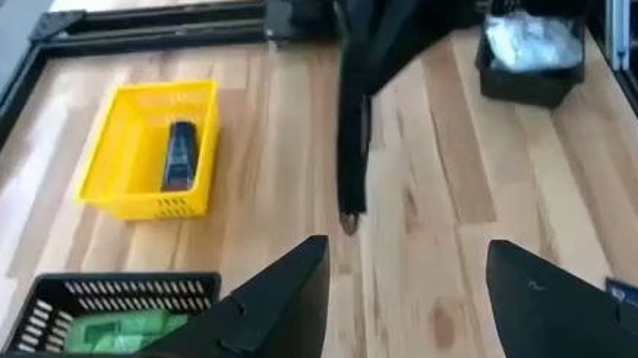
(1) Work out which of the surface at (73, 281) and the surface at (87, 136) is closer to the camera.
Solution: surface at (73, 281)
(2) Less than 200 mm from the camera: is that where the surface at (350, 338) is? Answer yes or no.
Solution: No
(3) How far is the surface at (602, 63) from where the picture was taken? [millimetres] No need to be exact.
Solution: 551
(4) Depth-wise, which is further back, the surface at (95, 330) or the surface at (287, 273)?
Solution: surface at (95, 330)
